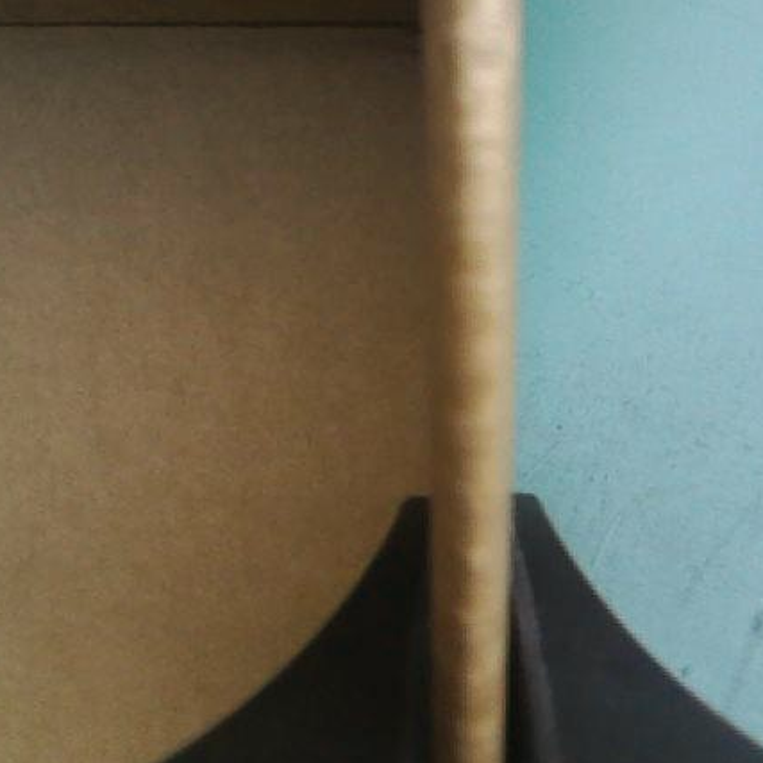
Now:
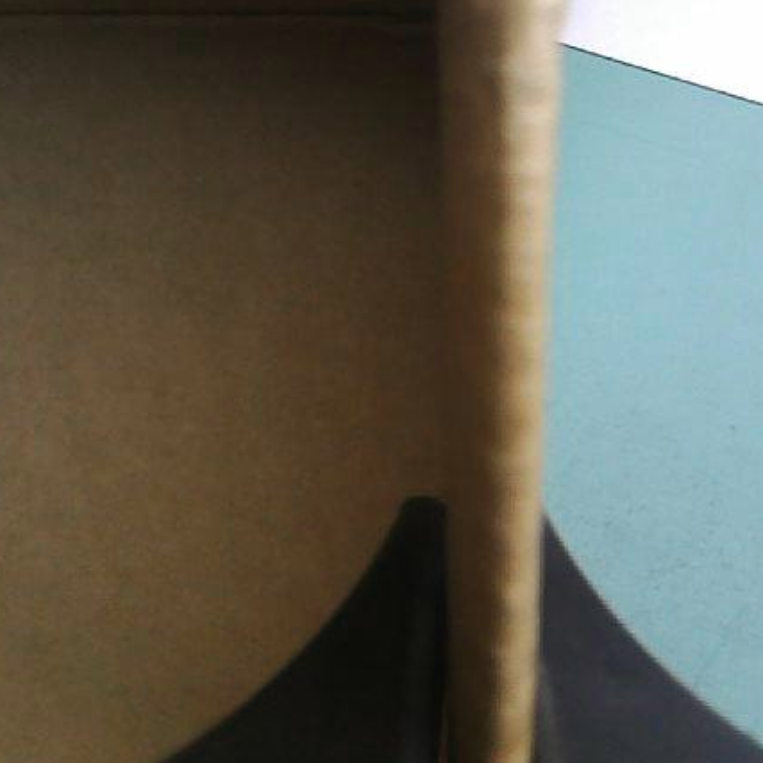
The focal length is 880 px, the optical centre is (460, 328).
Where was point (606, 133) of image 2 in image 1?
[654, 0]
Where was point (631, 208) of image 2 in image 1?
[675, 80]
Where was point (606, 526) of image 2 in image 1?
[625, 406]
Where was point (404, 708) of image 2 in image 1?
on the gripper
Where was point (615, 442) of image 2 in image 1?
[640, 323]
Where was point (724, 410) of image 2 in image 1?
[759, 292]
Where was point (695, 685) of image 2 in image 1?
[706, 564]
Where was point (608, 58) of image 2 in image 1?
out of view
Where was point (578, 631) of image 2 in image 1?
on the gripper
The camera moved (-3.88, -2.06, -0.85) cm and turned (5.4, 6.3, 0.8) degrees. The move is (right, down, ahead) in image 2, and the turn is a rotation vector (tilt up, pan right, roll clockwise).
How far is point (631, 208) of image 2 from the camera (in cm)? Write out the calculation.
Match in image 1: (675, 80)
Lens distortion: small
Without the rotation = (675, 80) rotated by (-5.4, -6.3, -0.8) degrees = (568, 169)
Parallax in x = 568 − 631 = -63 px
Pixels from centre = 568 − 460 = 108 px
Depth = (focal length × move right − pixels from centre × move ahead) / parallax = (880 × (-3.88) − 108 × (-0.85)) / (-63) = (-3414.4 − (-91.8)) / (-63) = -3322.6 / (-63) = 52.7 cm
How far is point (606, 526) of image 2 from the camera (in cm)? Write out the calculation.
Match in image 1: (625, 406)
Lens distortion: small
Without the rotation = (625, 406) rotated by (-5.4, -6.3, -0.8) degrees = (529, 487)
Parallax in x = 529 − 606 = -77 px
Pixels from centre = 529 − 460 = 69 px
Depth = (focal length × move right − pixels from centre × move ahead) / parallax = (880 × (-3.88) − 69 × (-0.85)) / (-77) = (-3414.4 − (-58.65)) / (-77) = -3355.75 / (-77) = 43.6 cm
